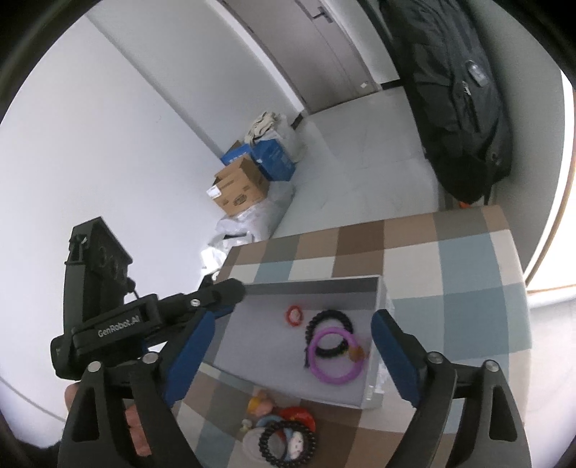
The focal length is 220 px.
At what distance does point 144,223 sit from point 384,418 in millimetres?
1104

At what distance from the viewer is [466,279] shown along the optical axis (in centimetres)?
15.9

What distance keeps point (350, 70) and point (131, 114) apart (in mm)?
1941

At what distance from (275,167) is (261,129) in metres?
0.279

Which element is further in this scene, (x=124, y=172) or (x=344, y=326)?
(x=124, y=172)

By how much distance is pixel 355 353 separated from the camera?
175mm

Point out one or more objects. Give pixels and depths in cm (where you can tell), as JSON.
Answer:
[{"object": "black coil hair tie", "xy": [329, 333]}, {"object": "red hair tie", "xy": [293, 315]}, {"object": "purple ring bracelet", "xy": [337, 354]}, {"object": "shallow grey tray", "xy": [316, 287], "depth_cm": 19.3}]

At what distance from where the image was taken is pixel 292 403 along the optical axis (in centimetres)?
18.1

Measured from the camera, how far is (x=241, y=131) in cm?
143.8

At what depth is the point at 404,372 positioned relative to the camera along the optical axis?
0.068 meters

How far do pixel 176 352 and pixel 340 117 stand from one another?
2077 mm

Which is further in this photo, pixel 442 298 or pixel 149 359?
pixel 442 298

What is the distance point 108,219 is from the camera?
71.9 centimetres

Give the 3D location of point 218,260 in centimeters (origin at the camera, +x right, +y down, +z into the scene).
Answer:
(-38.9, 5.1, 110.0)

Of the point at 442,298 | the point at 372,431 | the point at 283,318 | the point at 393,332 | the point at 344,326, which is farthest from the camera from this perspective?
the point at 283,318

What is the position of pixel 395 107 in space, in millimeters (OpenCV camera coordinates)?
(784, -1112, 1325)

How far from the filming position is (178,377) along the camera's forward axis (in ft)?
0.206

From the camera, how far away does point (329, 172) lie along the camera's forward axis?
1207 mm
